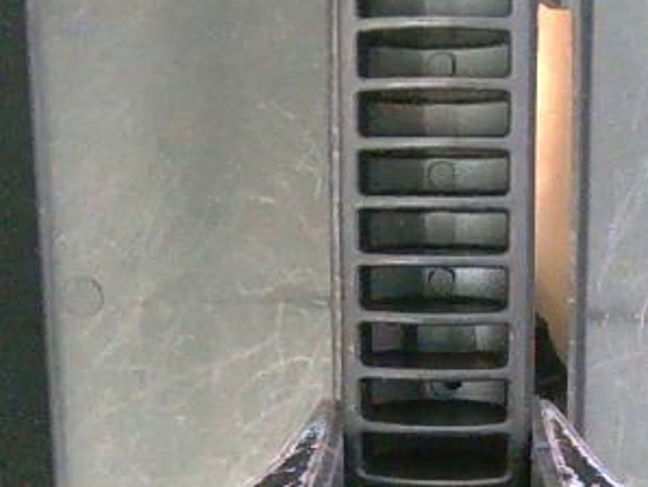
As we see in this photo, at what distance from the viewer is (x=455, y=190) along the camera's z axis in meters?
0.120

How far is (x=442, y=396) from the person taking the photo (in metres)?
0.122

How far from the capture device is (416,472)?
119 millimetres

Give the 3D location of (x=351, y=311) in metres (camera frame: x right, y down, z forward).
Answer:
(0.004, 0.010, 0.119)

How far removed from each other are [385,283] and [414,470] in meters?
0.027

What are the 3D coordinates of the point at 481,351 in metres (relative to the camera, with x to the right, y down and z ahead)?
(0.023, 0.015, 0.121)

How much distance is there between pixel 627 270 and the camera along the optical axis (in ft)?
0.592

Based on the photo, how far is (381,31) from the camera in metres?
0.115

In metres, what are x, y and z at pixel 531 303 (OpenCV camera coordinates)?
(0.029, 0.008, 0.117)

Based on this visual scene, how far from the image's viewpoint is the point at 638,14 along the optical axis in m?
0.180

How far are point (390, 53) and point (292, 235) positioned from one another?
0.293 ft

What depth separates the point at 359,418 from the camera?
12.0cm

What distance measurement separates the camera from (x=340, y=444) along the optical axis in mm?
122

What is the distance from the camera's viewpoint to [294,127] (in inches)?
8.03
